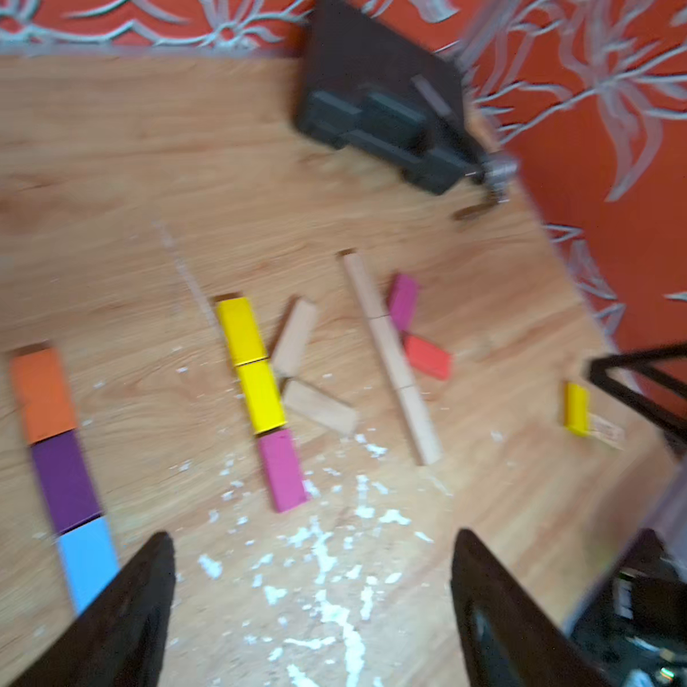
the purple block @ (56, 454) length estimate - 0.061 m
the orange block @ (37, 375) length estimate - 0.060 m
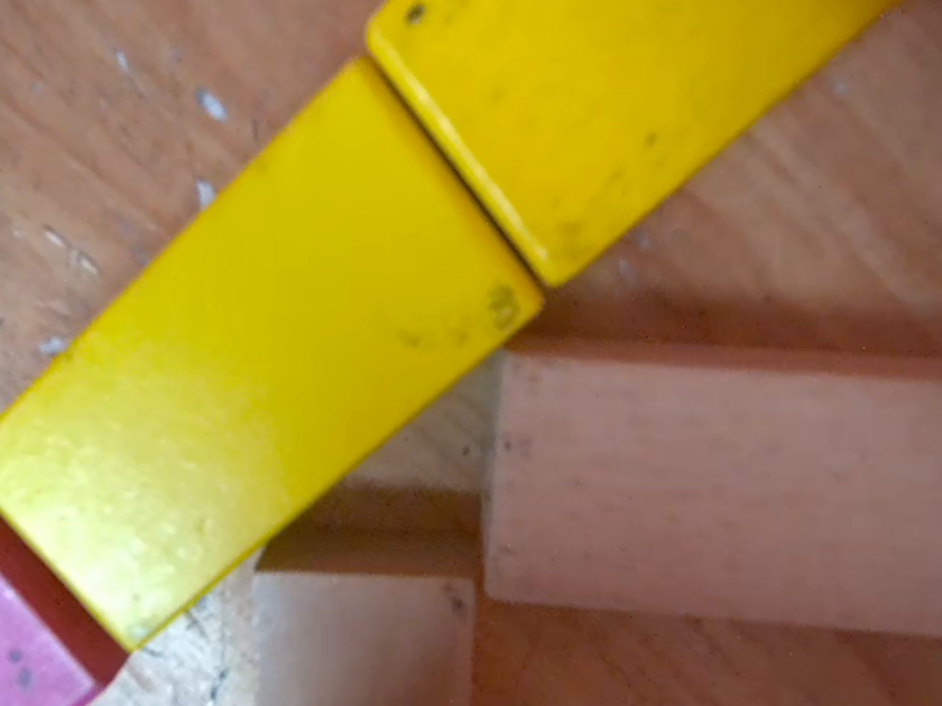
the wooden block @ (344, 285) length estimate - 0.057 m
